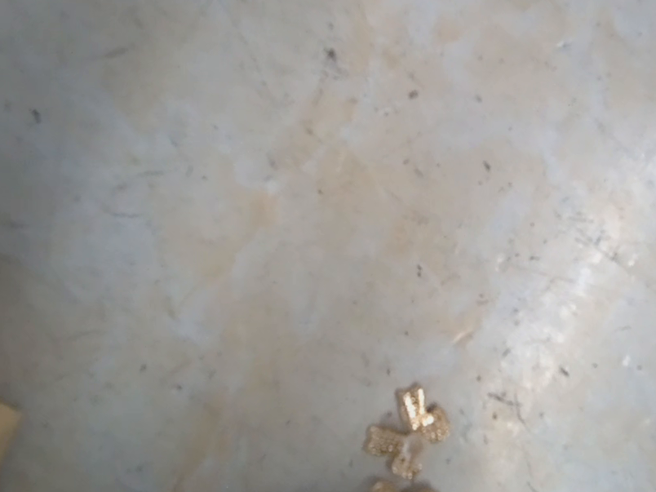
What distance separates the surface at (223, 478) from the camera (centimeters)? approximately 10.4 cm
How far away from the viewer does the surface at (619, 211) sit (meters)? approximately 0.099 m
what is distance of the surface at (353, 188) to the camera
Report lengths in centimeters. approximately 9.9 cm
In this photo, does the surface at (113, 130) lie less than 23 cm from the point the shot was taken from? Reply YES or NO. YES
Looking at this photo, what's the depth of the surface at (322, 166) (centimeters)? approximately 9.8 cm
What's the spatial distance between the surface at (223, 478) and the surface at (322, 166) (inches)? approximately 2.2 in
